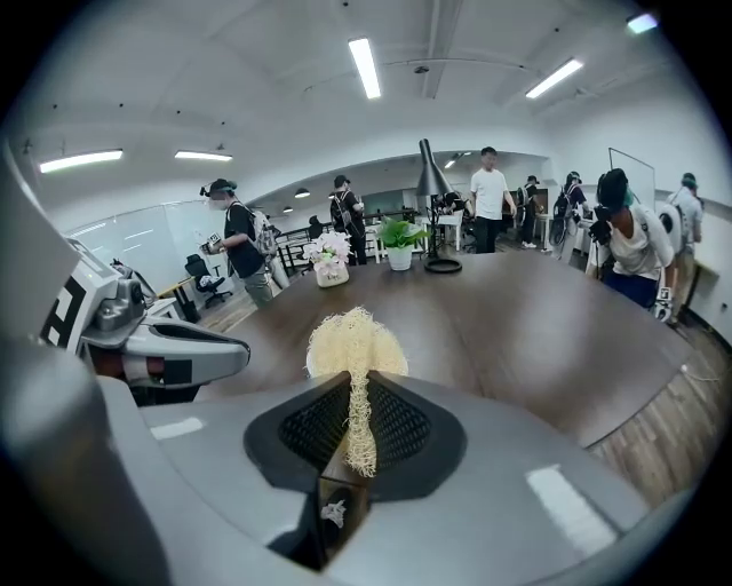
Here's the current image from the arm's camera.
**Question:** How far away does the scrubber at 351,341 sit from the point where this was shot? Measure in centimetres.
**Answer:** Somewhere near 11.2cm.

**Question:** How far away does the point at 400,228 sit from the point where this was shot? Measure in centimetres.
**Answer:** Somewhere near 60.8cm.

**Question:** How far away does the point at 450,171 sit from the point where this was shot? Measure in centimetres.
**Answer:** Somewhere near 371.6cm.

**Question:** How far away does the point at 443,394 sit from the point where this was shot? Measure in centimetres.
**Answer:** Somewhere near 7.4cm.

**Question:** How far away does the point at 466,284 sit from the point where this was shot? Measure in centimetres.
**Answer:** Somewhere near 46.0cm.

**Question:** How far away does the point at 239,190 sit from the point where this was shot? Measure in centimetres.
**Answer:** Somewhere near 351.2cm.

